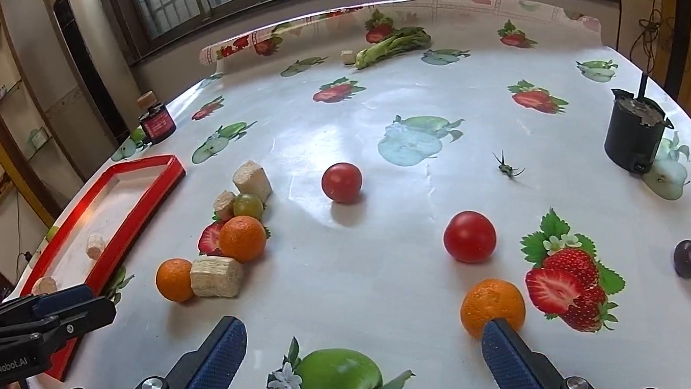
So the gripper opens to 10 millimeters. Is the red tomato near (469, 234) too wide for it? yes
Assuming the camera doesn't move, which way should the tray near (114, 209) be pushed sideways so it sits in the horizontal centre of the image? right
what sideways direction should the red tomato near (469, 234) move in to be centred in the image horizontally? left
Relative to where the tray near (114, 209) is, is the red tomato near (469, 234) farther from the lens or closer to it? closer
